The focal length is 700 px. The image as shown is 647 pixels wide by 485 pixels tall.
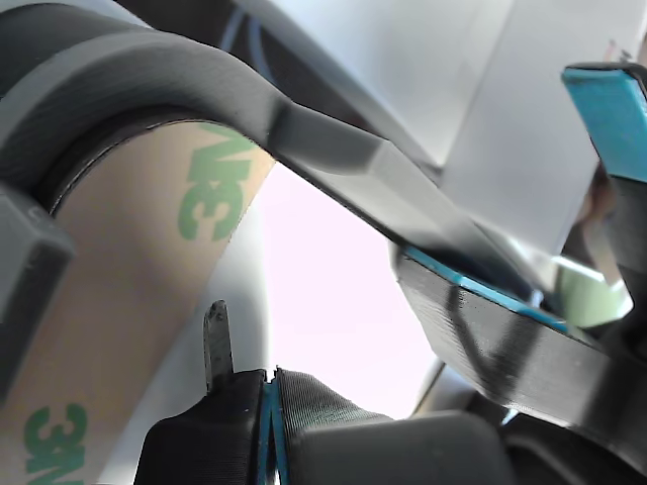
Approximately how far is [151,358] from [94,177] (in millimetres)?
35

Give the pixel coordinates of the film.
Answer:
(130,304)

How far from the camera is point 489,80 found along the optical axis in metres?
0.33

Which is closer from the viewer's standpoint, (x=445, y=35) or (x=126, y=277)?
(x=126, y=277)

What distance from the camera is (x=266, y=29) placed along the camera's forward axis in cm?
24.7

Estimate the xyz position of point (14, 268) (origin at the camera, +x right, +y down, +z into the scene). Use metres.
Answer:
(-0.035, 0.001, 0.069)

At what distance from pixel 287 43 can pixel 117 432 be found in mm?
186

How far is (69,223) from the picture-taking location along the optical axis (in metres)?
0.09

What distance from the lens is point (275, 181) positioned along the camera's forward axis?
11.3 cm

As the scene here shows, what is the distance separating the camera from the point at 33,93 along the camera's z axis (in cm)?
8.4

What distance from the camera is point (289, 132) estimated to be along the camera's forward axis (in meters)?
0.12

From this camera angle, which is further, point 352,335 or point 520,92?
point 520,92

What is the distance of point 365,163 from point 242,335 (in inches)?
1.57

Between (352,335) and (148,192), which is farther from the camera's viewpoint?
(352,335)

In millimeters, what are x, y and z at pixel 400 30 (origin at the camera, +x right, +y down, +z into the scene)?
(28, -96, 278)

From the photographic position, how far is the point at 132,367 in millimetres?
106

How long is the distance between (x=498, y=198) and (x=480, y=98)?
2.09 inches

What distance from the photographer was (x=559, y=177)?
30.3 centimetres
